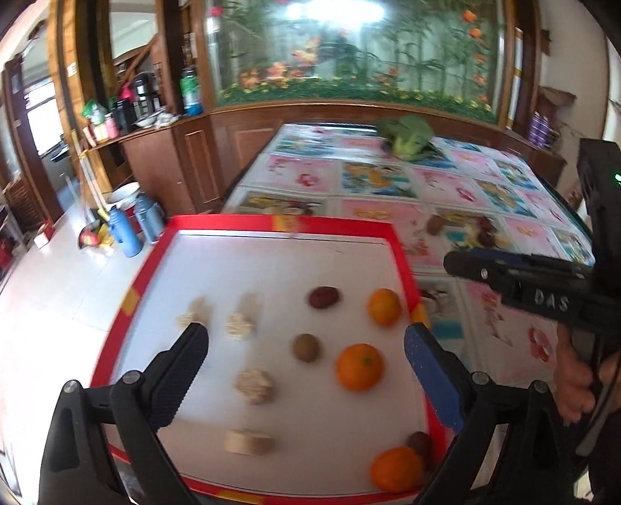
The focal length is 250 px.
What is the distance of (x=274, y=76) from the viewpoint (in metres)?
1.08

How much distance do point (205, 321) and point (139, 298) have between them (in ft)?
0.24

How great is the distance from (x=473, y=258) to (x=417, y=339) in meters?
0.10

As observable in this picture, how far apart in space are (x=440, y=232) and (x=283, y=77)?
1232mm

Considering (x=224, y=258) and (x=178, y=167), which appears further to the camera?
(x=178, y=167)

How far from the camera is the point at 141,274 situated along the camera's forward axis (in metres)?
0.20

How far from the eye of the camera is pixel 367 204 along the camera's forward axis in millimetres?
349

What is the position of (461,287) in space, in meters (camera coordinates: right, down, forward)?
(0.164, 0.037, 0.235)

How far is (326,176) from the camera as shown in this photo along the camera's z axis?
1.363ft

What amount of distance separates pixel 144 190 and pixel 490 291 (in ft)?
5.87

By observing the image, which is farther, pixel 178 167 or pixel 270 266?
pixel 178 167

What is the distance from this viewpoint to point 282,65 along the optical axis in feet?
3.40

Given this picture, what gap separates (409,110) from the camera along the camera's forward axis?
3.568ft

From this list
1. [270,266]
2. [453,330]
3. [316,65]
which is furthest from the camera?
[316,65]

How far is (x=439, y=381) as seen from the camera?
0.230 feet

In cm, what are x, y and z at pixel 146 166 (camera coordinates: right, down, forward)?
(-100.2, -53.6, 122.8)

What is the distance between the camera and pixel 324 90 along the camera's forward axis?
1.14 meters

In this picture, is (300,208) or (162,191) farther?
(162,191)

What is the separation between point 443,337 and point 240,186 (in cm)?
34.3

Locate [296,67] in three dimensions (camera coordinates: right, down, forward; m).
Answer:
(-0.066, -0.974, 1.044)

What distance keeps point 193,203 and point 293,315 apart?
4.806ft

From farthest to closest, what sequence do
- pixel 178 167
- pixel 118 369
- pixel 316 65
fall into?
pixel 178 167 → pixel 316 65 → pixel 118 369

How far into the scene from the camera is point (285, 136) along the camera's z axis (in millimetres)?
562
